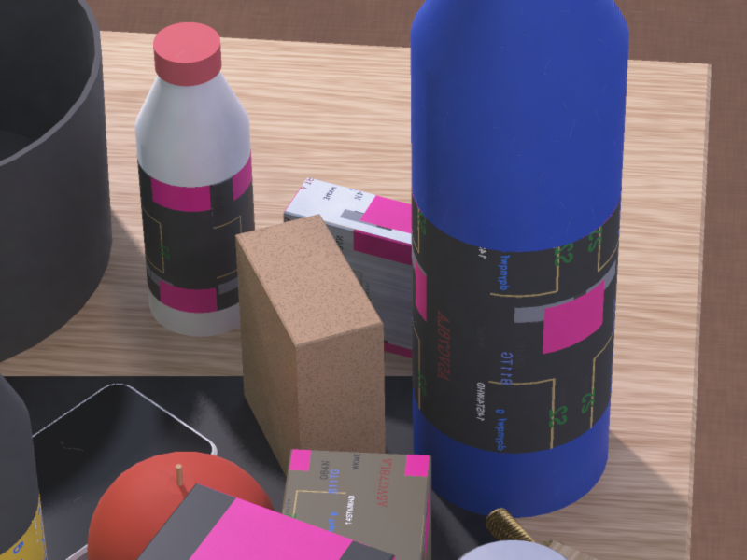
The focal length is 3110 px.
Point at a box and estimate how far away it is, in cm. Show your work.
Location: (309, 343)
Edges: (305, 217), (318, 450)
Apparent size = sqrt((318 - 305)**2 + (450 - 217)**2) = 233 px
Real size ~ 10.3 cm
Depth = focal length * real size / apparent size = 3110 * 10.3 / 233 = 137.5 cm
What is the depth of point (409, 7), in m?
3.05
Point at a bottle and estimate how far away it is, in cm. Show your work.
Location: (193, 184)
Edges: (139, 182), (251, 176)
Apparent size = sqrt((251 - 139)**2 + (182 - 176)**2) = 112 px
Real size ~ 5.1 cm
Depth = focal length * real size / apparent size = 3110 * 5.1 / 112 = 141.6 cm
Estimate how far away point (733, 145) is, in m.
2.88
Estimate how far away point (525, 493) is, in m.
1.36
